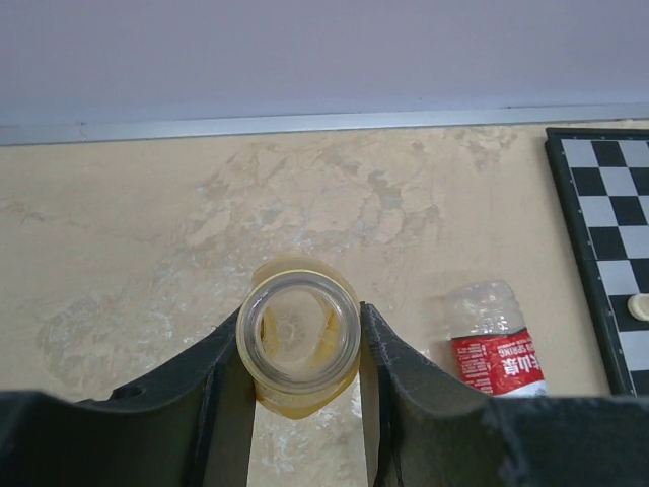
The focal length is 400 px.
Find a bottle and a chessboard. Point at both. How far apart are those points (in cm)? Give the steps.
Bottle: at (492, 345), depth ≈ 31.6 cm
Chessboard: at (600, 166), depth ≈ 43.4 cm
Gap in the image plane ≈ 23.9 cm
Depth gap = 43.4 - 31.6 = 11.8 cm
Total distance = √(gap in the image plane² + depth gap²) = √(23.9² + 11.8²) = 26.7 cm
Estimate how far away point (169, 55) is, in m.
0.355
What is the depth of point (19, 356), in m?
0.328
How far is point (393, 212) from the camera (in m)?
0.410
